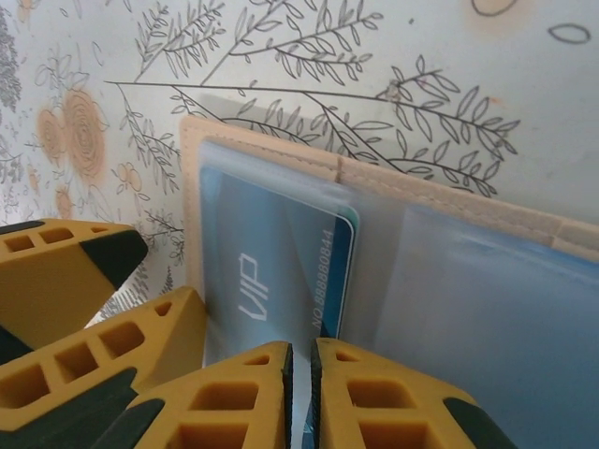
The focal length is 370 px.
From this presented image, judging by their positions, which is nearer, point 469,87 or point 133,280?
point 469,87

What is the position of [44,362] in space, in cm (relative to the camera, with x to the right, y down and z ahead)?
(-6.4, 3.5, 9.1)

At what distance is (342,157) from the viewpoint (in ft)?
0.30

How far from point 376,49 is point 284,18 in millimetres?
28

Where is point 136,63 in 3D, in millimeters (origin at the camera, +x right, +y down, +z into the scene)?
(-62, -61, 138)

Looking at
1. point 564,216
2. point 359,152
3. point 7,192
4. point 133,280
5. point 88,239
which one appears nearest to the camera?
point 564,216

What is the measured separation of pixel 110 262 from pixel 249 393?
0.10m

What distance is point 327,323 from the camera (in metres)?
0.10

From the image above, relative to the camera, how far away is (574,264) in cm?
6.6

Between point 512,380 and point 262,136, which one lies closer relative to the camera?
point 512,380

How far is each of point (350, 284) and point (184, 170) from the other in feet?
0.25

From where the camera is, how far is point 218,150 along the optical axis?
0.11 meters

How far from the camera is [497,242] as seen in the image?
7.2 centimetres

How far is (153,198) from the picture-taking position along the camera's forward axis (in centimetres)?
15.1

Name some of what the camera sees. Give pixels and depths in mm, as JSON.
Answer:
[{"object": "card holder", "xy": [439, 193], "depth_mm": 78}]

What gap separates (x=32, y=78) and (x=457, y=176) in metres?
0.23

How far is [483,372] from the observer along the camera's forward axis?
0.08m

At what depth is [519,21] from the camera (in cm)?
6.4
